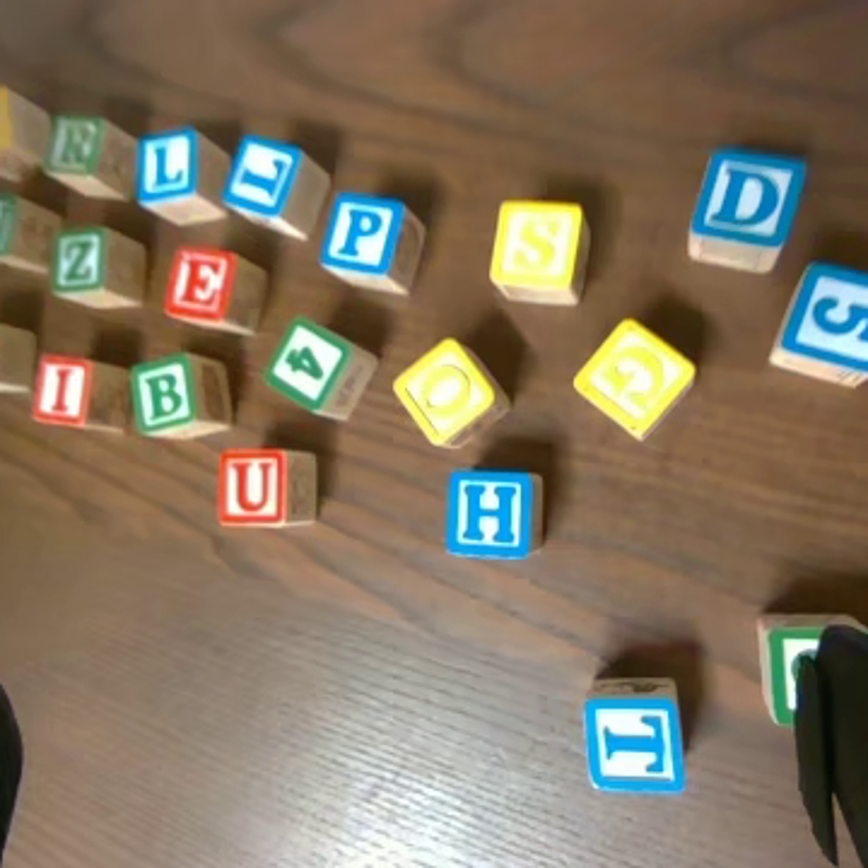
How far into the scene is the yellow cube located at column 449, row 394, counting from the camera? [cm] 29.1 centimetres
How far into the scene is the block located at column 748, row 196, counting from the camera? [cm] 26.0 centimetres
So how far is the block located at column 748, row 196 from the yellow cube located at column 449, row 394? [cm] 12.1 centimetres
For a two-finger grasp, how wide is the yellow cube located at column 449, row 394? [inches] 1.3 inches
